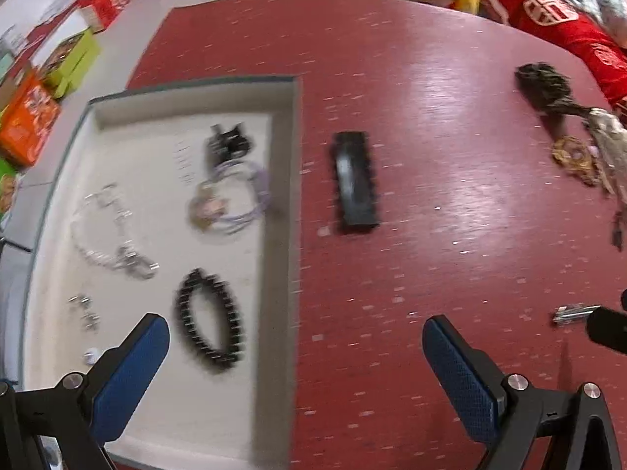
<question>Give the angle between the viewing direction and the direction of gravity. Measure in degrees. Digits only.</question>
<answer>20</answer>
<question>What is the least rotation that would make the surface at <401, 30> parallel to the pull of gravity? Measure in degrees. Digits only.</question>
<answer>90</answer>
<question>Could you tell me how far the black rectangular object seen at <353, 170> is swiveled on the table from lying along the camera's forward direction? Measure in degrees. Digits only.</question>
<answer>6</answer>
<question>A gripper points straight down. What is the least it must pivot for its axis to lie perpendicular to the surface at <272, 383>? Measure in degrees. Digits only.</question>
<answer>1</answer>
